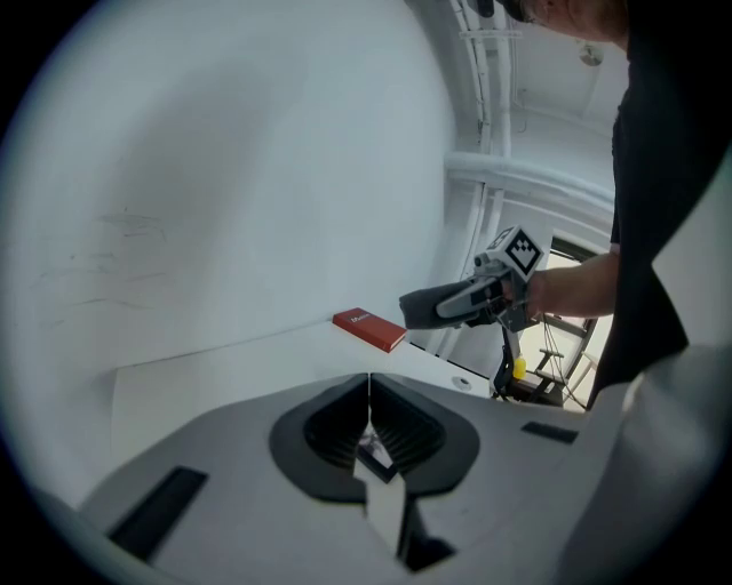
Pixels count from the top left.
In the actual world, the spot at column 232, row 160 is how far from the spot at column 492, row 185? Approx. 183.7 centimeters.
In the actual world, the spot at column 452, row 219 is how far from the spot at column 418, row 359? Approx. 162.5 centimeters.
In the actual world, the spot at column 278, row 213 is how far from the spot at column 418, row 283? Approx. 130.0 centimeters.
I'd like to know which is nearer the camera: the spot at column 452, row 219 or the spot at column 232, row 160. The spot at column 232, row 160.
